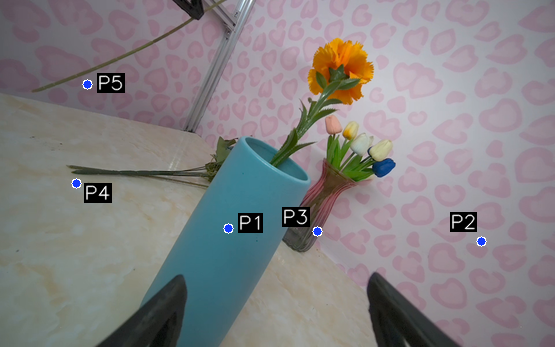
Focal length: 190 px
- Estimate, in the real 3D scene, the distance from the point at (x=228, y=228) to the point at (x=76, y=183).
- approximately 30.6 centimetres
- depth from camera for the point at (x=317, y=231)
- approximately 48.3 centimetres
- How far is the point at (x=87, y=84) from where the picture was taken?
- approximately 50.5 centimetres
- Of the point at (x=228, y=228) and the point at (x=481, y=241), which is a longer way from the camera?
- the point at (x=481, y=241)
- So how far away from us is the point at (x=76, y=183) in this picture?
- approximately 29.4 centimetres
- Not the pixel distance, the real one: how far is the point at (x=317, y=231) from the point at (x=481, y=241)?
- approximately 38.0 centimetres
